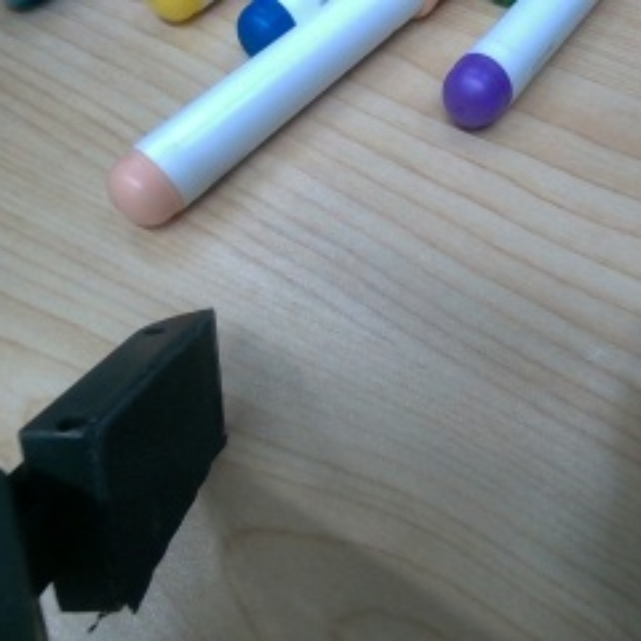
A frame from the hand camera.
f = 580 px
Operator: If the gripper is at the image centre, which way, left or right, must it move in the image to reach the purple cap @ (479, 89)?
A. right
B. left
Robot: A
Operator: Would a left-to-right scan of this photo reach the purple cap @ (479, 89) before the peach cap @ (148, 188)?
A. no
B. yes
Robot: A
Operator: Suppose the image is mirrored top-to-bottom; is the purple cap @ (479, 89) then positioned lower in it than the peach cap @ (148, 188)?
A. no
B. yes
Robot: B
